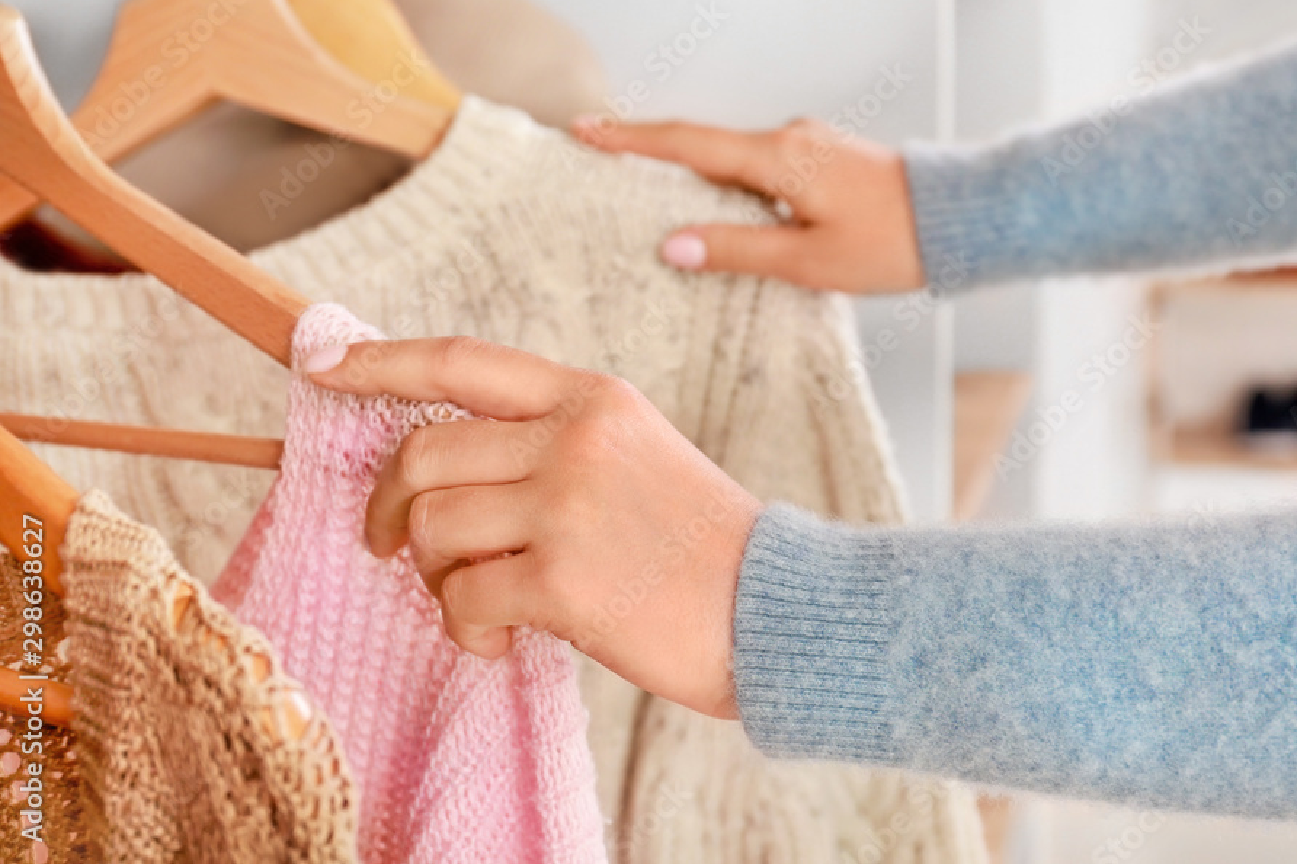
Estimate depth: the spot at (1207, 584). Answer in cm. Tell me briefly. That's 54.5 cm.
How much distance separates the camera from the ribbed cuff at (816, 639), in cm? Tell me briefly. Maybe 55.2 cm.
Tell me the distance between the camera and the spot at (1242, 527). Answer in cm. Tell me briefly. Roughly 55.6 cm from the viewpoint.
